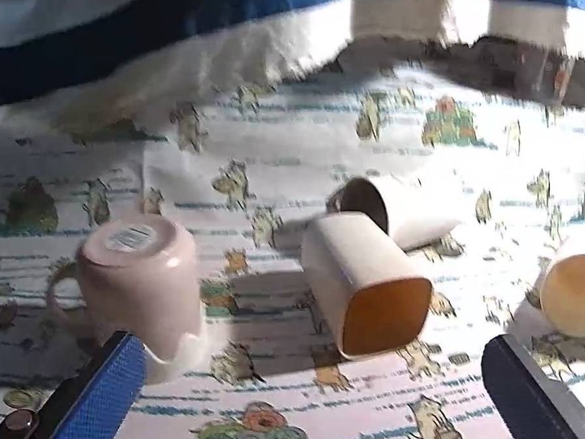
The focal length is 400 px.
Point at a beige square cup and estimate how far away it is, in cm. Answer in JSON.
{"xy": [372, 297], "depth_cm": 25.1}
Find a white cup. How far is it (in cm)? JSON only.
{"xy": [581, 288], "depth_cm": 27.0}
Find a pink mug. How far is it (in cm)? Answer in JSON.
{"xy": [134, 271], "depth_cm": 20.8}
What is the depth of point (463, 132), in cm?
44.6
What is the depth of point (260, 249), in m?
0.40
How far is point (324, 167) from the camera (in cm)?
43.5
